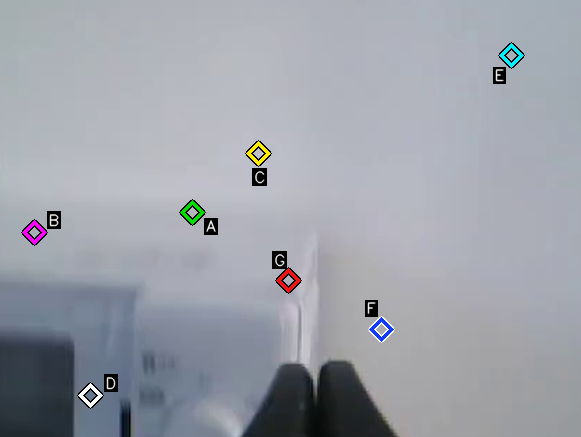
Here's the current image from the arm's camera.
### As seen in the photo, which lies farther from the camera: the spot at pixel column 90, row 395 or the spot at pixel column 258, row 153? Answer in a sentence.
The spot at pixel column 258, row 153 is the farther one.

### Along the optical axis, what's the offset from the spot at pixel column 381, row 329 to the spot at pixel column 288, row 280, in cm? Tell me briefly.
-27.6 cm.

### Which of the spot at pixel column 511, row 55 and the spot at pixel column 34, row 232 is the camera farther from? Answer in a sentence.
I think the spot at pixel column 511, row 55.

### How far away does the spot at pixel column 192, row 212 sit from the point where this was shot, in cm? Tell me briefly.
Approximately 66.2 cm.

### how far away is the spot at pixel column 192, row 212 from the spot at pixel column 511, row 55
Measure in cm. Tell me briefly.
32.6 cm

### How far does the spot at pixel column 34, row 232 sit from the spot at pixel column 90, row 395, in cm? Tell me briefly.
approx 19.7 cm

